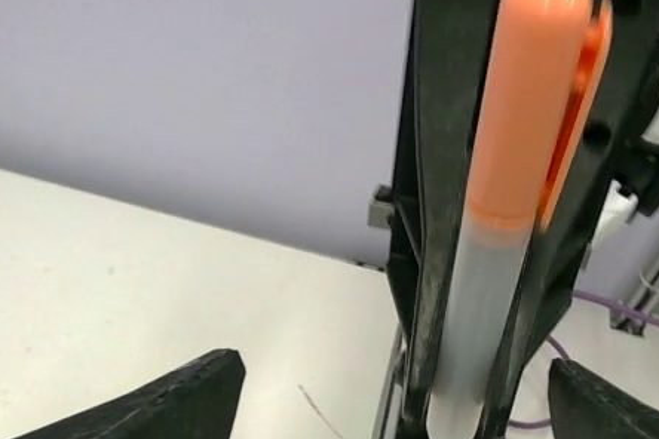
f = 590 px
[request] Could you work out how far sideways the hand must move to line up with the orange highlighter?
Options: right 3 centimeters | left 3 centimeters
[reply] right 3 centimeters
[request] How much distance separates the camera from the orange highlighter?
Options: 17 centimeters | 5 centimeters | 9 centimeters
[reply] 9 centimeters
